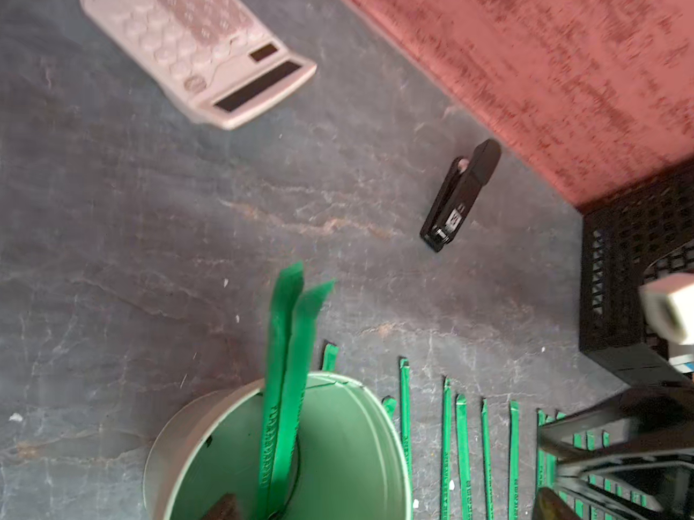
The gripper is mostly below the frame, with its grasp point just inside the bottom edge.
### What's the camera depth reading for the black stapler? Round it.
0.43 metres

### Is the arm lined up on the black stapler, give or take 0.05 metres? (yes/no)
no

